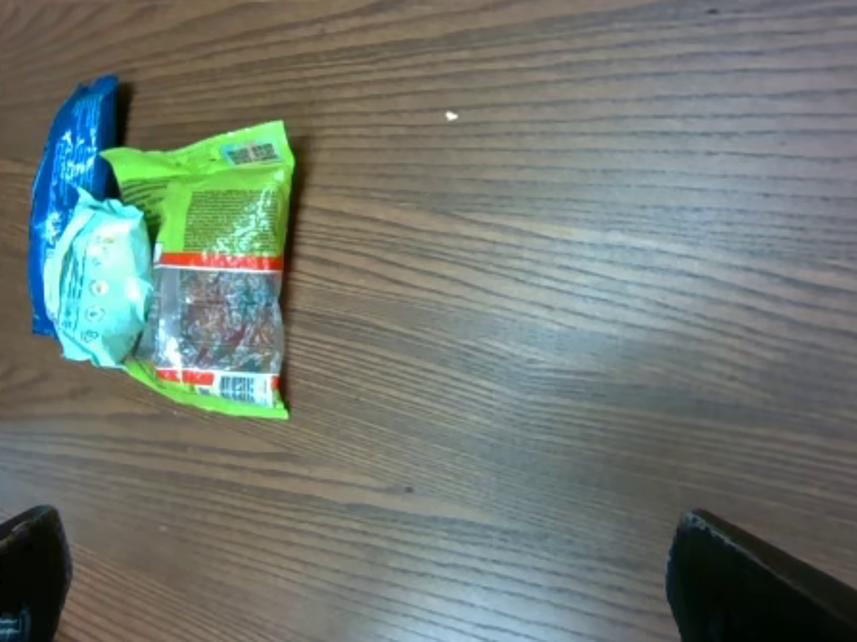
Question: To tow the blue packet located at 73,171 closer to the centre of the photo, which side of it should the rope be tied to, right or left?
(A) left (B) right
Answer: (B)

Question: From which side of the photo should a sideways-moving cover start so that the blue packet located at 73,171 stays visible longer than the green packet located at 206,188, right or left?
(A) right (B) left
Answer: (A)

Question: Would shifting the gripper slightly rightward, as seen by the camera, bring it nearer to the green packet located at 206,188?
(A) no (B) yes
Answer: (A)

